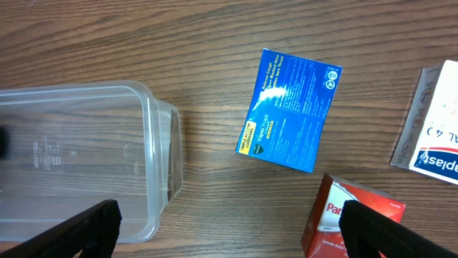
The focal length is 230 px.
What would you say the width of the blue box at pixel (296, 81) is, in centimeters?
That'd be about 7.5 cm.
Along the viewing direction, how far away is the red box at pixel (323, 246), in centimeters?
It's 23.1 cm away.
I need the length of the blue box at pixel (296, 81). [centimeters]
close to 10.9 cm
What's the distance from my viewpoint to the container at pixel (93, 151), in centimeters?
Somewhere near 30.2 cm.
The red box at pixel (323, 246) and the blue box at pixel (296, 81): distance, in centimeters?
Somewhere around 16.8 cm.
